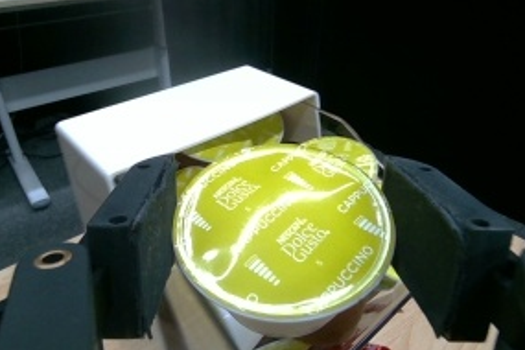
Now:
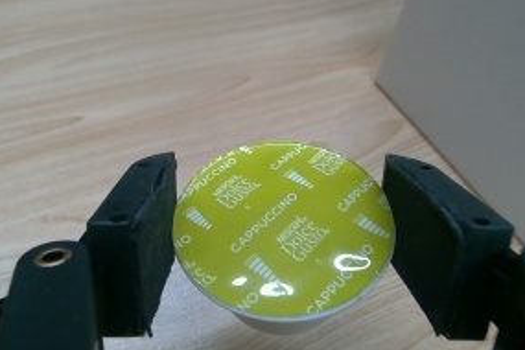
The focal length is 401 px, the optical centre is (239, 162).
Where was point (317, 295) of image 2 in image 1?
moved
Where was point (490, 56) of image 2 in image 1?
out of view
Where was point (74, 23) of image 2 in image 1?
out of view
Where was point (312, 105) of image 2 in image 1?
out of view
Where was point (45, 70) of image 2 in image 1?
out of view
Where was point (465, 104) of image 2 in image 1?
out of view
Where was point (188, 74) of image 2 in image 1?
out of view
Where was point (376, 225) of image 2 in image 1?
moved
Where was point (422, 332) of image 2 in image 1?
out of view
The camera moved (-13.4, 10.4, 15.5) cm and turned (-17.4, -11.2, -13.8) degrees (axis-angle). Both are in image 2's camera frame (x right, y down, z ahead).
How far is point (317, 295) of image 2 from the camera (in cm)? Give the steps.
Match in image 1: it moved, so can't triangulate
Depth ~ 7.6 cm
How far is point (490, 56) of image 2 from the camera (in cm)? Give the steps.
Match in image 1: out of view, so can't triangulate
Depth ~ 16.8 cm
